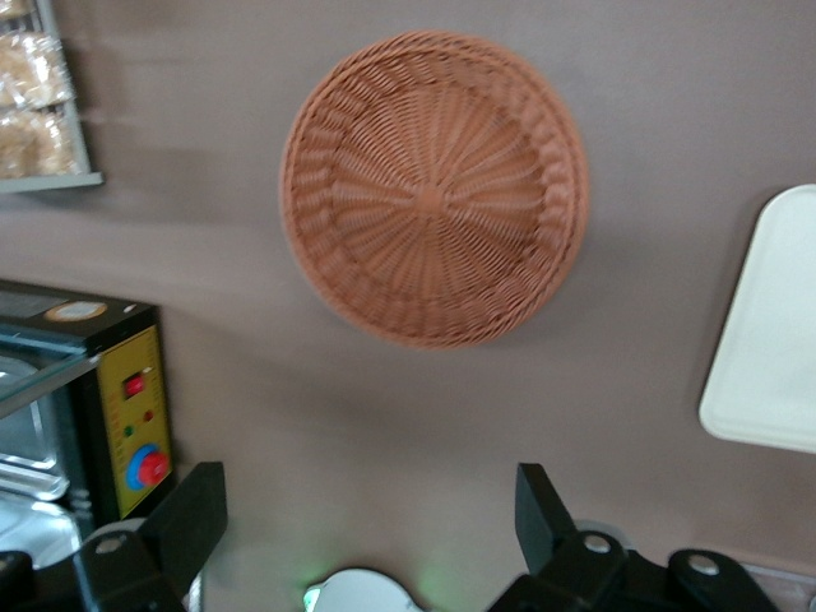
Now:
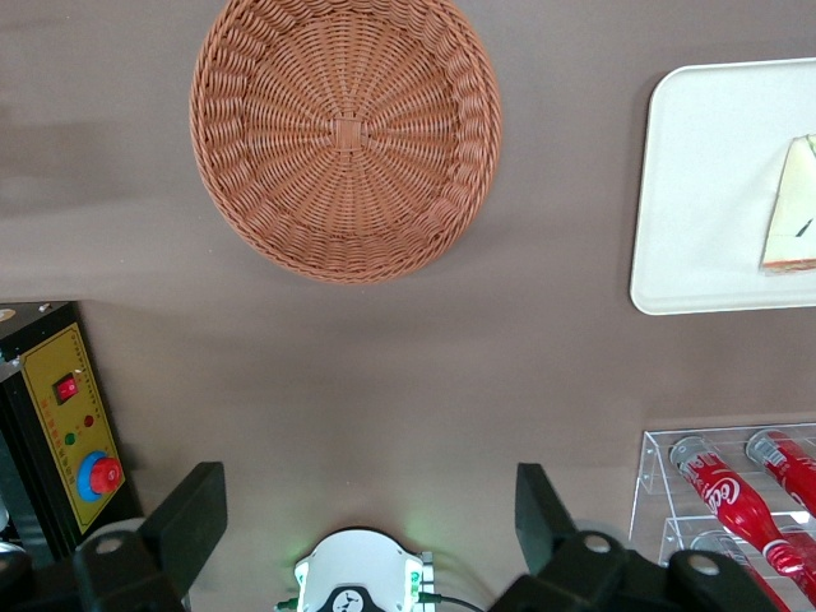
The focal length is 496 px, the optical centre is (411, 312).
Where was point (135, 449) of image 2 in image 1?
[185, 445]
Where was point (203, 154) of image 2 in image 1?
[288, 199]
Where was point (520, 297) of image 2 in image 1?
[577, 388]
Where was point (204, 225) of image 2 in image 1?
[280, 259]
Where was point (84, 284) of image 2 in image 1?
[169, 292]
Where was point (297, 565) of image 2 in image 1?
[309, 589]
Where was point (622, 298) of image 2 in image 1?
[690, 413]
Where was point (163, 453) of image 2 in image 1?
[208, 455]
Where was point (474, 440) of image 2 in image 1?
[503, 516]
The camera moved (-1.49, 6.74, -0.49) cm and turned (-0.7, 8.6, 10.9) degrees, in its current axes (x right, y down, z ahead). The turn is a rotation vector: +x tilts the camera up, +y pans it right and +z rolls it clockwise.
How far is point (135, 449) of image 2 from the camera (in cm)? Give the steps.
Same point in image 1: (185, 445)
Lens distortion: small
Without the rotation = (185, 445) rotated by (0.7, -8.6, -10.9) degrees = (122, 500)
Disparity in y = 500 - 449 = 51 px
Pixels from centre = 500 - 312 = 188 px
Depth = (focal length * move down - pixels from centre * move ahead) / disparity = (496 * 6.74 - 188 * (-0.49)) / 51 = (3343.04 - (-92.12)) / 51 = 3435.16 / 51 = 67.4 cm
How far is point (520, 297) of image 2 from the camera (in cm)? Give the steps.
Same point in image 1: (577, 388)
Lens distortion: small
Without the rotation = (577, 388) rotated by (0.7, -8.6, -10.9) degrees = (508, 354)
Disparity in y = 354 - 297 = 57 px
Pixels from centre = 354 - 312 = 42 px
Depth = (focal length * move down - pixels from centre * move ahead) / disparity = (496 * 6.74 - 42 * (-0.49)) / 57 = (3343.04 - (-20.58)) / 57 = 3363.62 / 57 = 59.0 cm
